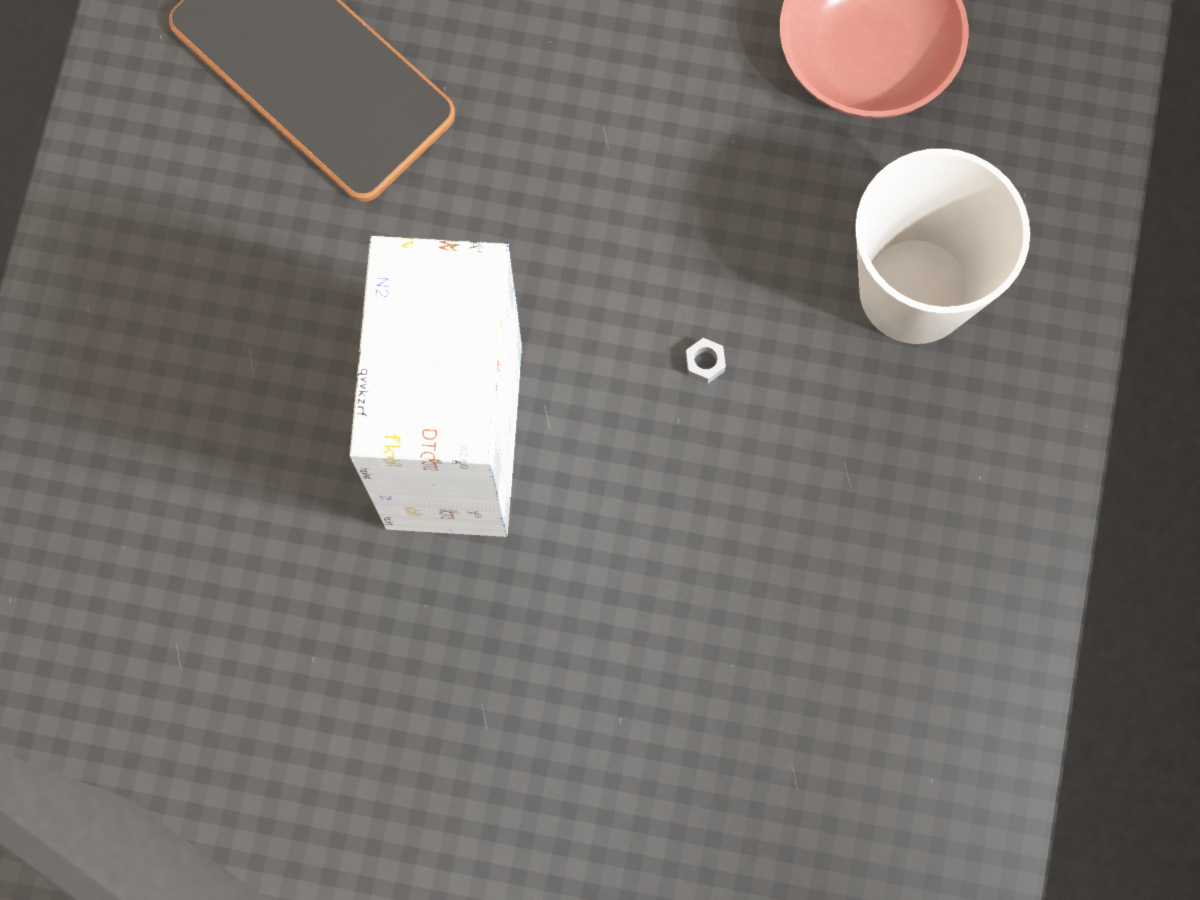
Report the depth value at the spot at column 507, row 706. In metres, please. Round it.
It's roughly 1.06 m from the lens.
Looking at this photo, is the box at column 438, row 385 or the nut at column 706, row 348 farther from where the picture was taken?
The farther one is the nut.
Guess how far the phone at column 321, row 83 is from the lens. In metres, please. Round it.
It's about 1.13 m away.
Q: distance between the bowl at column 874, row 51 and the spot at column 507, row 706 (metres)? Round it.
roughly 0.41 m
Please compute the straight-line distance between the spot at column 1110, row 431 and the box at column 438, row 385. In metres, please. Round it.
About 0.38 m.
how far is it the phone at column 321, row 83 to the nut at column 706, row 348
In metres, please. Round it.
Around 0.25 m, point to point.
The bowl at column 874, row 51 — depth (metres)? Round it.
Close to 1.14 m.
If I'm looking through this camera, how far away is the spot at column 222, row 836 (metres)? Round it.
Around 1.05 m.
